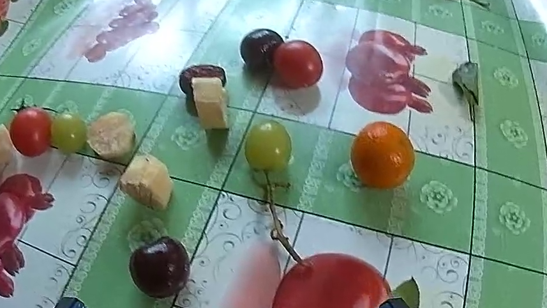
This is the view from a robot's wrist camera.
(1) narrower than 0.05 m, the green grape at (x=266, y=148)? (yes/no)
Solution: yes
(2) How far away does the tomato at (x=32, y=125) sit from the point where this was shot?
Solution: 0.232 m
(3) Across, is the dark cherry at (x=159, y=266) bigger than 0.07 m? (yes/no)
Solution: no
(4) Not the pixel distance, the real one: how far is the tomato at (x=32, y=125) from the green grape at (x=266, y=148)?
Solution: 0.152 m
